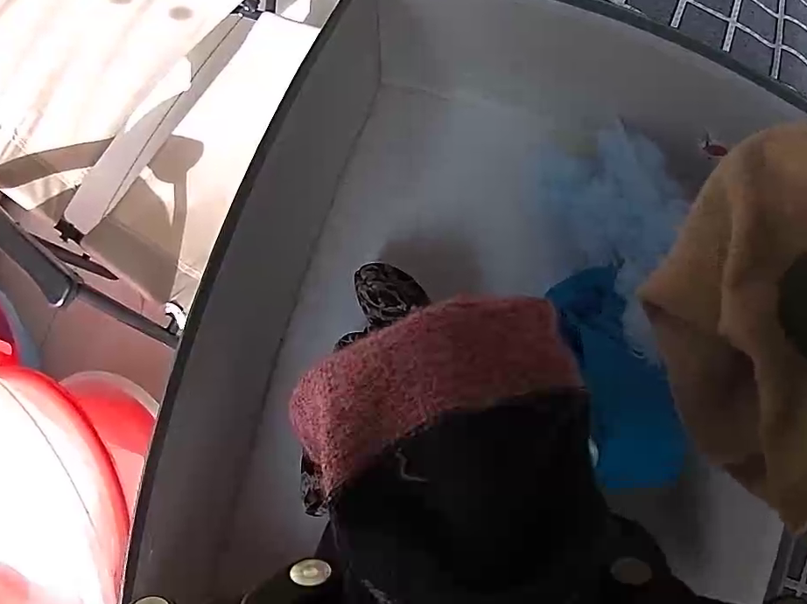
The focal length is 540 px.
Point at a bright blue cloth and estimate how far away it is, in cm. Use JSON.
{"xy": [621, 387], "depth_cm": 19.7}
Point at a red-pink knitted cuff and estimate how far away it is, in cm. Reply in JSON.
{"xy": [429, 387], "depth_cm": 8.3}
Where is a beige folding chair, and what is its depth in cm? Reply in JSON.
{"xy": [114, 90], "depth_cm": 50.9}
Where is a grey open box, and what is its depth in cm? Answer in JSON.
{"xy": [254, 230], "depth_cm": 16.3}
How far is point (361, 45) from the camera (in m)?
0.202
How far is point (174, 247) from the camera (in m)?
0.560
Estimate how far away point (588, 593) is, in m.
0.079
